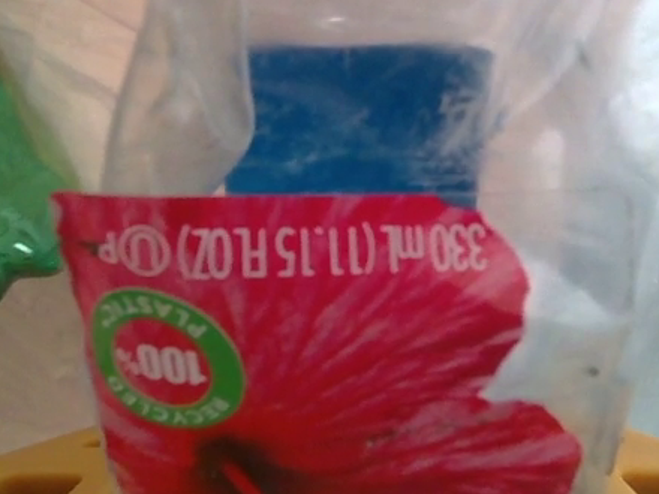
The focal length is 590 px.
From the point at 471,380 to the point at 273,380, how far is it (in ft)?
0.058

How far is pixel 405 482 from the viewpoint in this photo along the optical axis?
0.180 ft

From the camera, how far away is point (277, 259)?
0.168 ft

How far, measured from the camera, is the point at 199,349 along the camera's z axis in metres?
0.052

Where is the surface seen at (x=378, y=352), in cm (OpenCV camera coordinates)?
(0.4, 0.9, 5.3)

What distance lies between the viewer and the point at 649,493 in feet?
0.235

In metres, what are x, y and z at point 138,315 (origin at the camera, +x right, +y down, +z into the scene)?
(-0.017, 0.006, 0.052)

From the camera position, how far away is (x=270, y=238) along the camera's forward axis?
0.051m

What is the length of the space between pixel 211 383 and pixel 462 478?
0.080ft

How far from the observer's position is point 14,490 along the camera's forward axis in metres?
0.075

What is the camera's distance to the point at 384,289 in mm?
52

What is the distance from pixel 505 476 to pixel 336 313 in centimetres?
2.2

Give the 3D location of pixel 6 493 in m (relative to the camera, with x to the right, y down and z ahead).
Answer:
(-0.040, 0.030, 0.074)

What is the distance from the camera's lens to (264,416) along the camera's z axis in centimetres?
5.3

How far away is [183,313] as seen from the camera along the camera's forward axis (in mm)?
52

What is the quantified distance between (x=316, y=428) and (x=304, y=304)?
1.2cm
